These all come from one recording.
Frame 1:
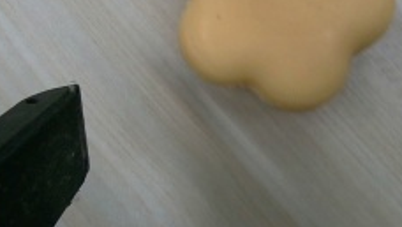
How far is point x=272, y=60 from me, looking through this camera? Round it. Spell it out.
Ten centimetres

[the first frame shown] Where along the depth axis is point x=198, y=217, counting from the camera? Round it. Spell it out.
Fourteen centimetres

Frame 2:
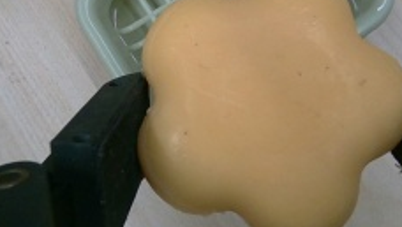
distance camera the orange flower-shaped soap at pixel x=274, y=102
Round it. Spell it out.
Seven centimetres

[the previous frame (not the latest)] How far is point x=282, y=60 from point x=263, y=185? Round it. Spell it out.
Six centimetres

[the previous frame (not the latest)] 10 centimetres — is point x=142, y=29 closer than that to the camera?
Nope

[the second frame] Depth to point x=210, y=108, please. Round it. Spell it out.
Seven centimetres

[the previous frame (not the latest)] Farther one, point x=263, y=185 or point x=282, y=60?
Point x=263, y=185

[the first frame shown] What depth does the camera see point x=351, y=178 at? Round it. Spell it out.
Fourteen centimetres

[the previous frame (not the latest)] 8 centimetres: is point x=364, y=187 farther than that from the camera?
Yep

